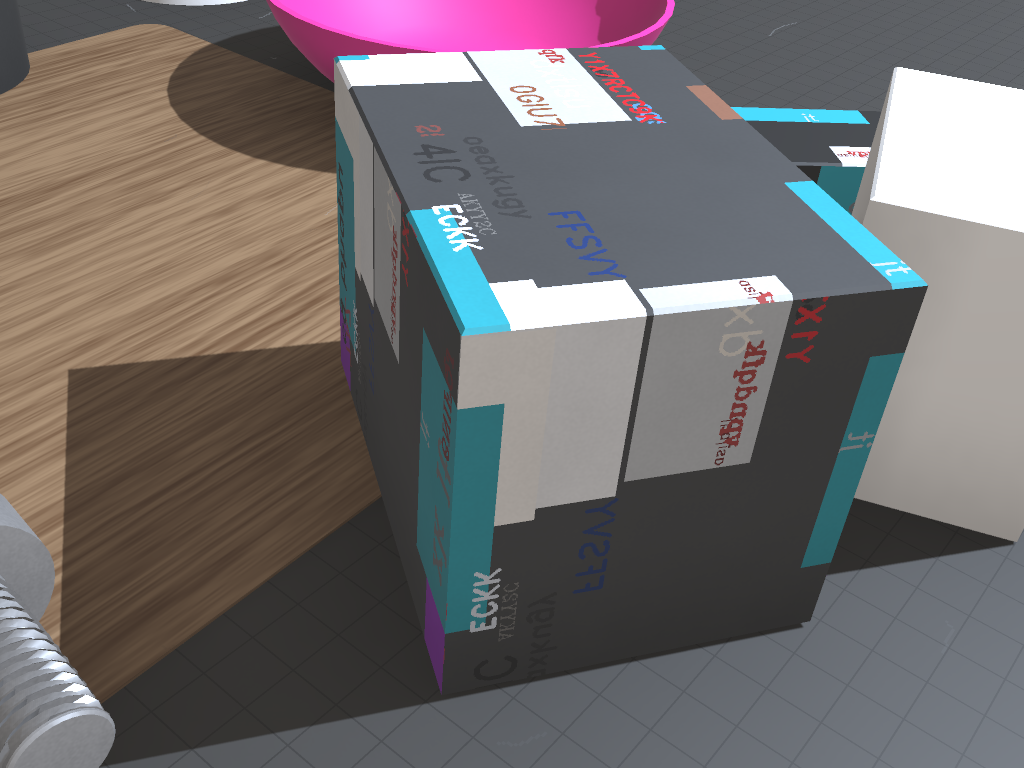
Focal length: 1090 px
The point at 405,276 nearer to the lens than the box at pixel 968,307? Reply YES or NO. YES.
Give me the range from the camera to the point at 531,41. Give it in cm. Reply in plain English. About 51.0 centimeters.
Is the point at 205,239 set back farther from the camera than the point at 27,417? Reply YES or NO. YES.
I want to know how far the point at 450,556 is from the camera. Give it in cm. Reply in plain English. 19.8 centimeters from the camera.
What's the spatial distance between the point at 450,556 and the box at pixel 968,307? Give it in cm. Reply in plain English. About 13.1 centimeters.
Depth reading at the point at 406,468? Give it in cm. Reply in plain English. I'd say 23.0 centimeters.
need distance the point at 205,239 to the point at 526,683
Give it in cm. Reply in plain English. About 20.4 centimeters, straight-line.
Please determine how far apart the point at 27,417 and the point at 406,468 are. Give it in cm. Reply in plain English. Somewhere around 11.7 centimeters.
